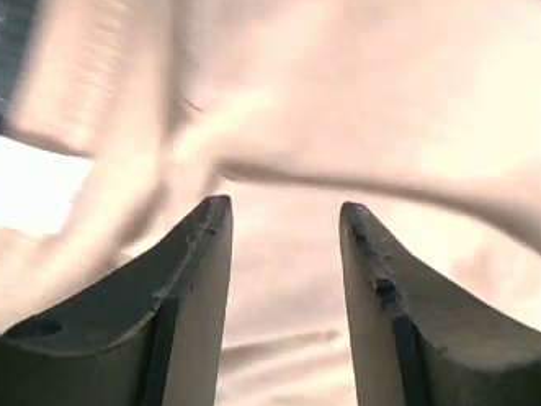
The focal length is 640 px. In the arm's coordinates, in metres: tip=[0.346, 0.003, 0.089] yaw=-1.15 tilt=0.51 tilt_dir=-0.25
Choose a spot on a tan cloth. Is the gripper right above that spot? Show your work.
Tan cloth: pixel (260, 35)
Spot straight below the gripper: (210, 86)
Offset right in the picture ≈ 0.017 m
Offset up in the picture ≈ 0.016 m
Picture right, in the arm's axes = (cos(yaw), sin(yaw)) = (cos(-1.15), sin(-1.15)) = (0.408, -0.913)
Picture up, in the arm's axes = (-sin(yaw), cos(yaw)) = (0.913, 0.408)
Move = offset right × picture right + offset up × picture up = 0.017 × (0.408, -0.913) + 0.016 × (0.913, 0.408) = (0.022, -0.009) m
Target = tip + move = (0.346, 0.003) + (0.022, -0.009) = (0.368, -0.006) m
Length of the move = √(0.022² + (-0.009)²) = 0.024 m
Lined up (within 0.02 m)? 0.024 ≥ 0.02, so no
